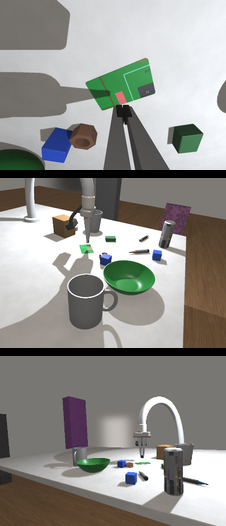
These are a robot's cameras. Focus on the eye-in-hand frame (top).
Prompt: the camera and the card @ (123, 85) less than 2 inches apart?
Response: no

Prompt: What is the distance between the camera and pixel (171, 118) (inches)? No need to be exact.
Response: 6 inches

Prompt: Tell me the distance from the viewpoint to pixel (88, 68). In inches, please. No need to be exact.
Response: 4 inches

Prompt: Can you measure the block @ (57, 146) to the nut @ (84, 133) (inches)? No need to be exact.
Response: 2 inches

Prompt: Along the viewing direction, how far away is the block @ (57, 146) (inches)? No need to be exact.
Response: 5 inches

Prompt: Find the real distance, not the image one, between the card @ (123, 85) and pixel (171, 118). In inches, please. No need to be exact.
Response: 4 inches

